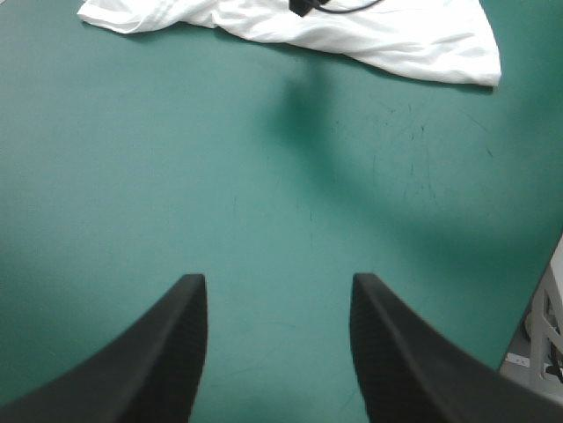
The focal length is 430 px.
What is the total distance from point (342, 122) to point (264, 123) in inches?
3.57

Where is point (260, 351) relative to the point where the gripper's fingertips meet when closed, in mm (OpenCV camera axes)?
(-17, 112, 269)

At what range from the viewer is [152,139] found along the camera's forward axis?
1.610 ft

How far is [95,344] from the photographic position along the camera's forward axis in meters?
0.391

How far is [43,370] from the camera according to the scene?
1.247 ft

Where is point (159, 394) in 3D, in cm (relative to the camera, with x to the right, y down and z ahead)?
(-2.1, 3.6, 7.8)

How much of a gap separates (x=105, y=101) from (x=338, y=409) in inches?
16.16

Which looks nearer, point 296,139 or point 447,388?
point 447,388

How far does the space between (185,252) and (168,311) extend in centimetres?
34.4

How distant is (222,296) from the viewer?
16.08 inches

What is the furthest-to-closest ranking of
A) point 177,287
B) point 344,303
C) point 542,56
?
point 542,56, point 344,303, point 177,287

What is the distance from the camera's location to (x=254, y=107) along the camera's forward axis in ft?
1.687

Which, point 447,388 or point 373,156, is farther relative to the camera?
point 373,156

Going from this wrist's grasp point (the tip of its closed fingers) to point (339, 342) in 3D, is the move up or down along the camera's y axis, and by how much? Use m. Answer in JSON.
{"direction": "down", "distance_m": 0.106}

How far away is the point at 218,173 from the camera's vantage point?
0.472 m

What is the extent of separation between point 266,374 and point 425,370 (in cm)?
33.6

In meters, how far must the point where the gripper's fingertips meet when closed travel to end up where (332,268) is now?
0.311

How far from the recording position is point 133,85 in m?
0.526

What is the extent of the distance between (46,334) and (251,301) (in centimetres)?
18.4

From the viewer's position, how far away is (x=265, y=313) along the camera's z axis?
0.403 m

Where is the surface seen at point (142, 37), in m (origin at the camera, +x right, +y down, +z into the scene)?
(-0.173, -0.196, 0.563)

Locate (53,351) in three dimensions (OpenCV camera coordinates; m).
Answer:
(-0.198, 0.142, 0.387)

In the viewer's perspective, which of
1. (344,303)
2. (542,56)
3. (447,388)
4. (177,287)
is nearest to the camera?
(447,388)

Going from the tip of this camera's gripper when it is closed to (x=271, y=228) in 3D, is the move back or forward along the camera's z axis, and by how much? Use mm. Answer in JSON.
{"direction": "forward", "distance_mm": 321}

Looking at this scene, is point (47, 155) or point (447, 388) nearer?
point (447, 388)

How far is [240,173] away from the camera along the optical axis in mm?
472

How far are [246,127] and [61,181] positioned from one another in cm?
20.7
